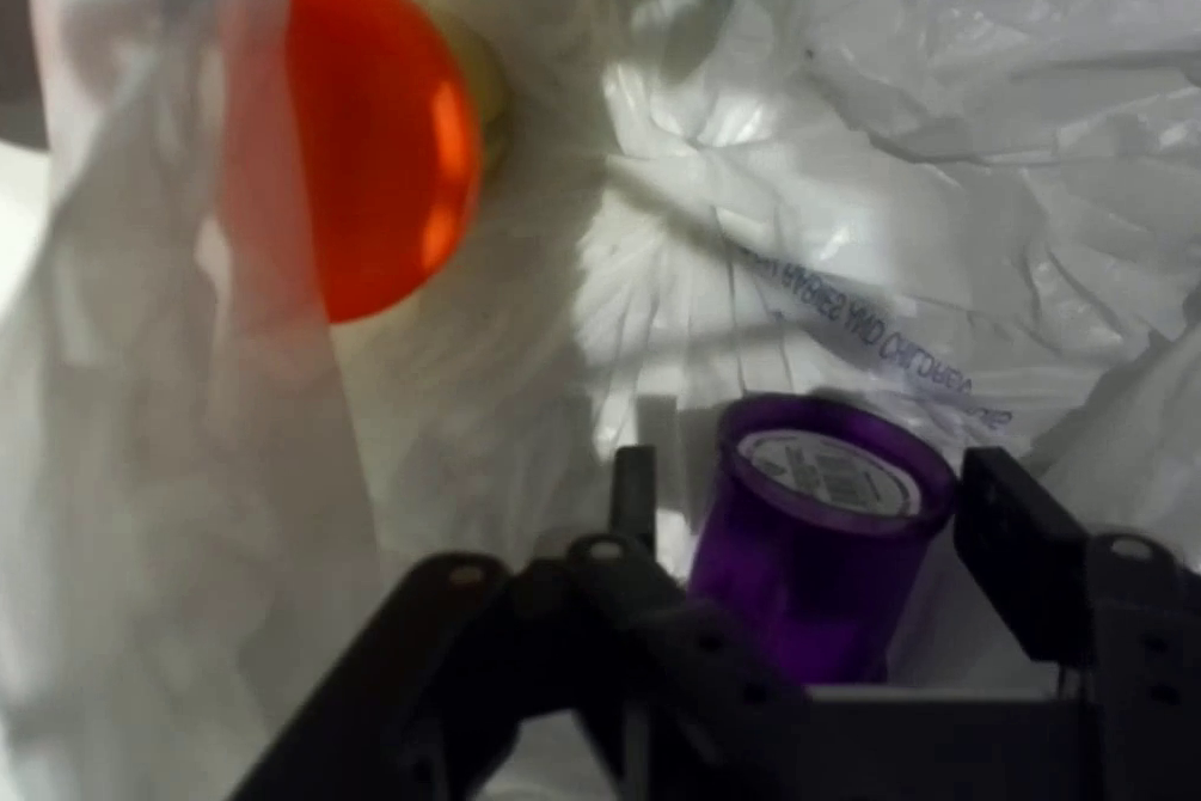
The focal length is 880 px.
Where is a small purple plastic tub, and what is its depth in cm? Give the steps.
Pixel: (835, 488)
Opposite edges: (712, 498), (914, 580)
Apparent span = sqrt((914 - 712)^2 + (580 - 498)^2) = 218 px
Actual span: about 4.0 cm
Distance = focal length * actual span / apparent span = 880 * 4.0 / 218 = 16.1 cm
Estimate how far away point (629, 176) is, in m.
0.164
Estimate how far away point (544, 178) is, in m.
0.167
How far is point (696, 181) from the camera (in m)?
0.163
